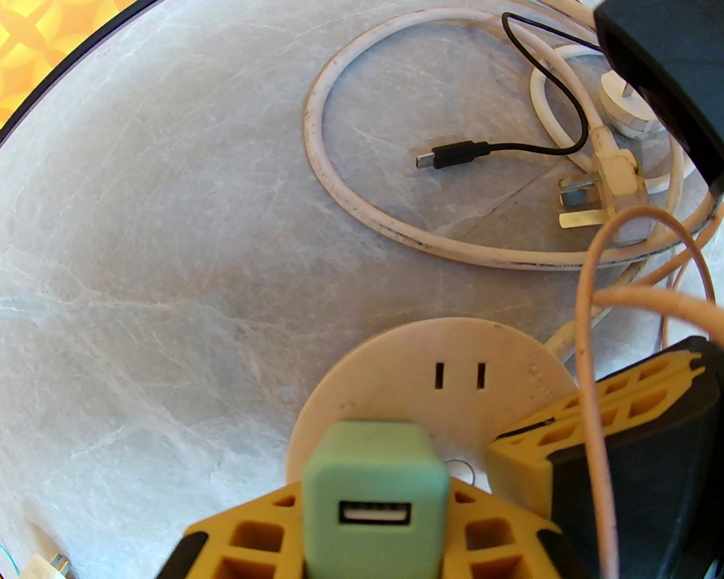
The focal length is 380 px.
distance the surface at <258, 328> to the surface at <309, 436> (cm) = 5.3
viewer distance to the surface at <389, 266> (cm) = 14.0
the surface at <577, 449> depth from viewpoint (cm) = 6.1
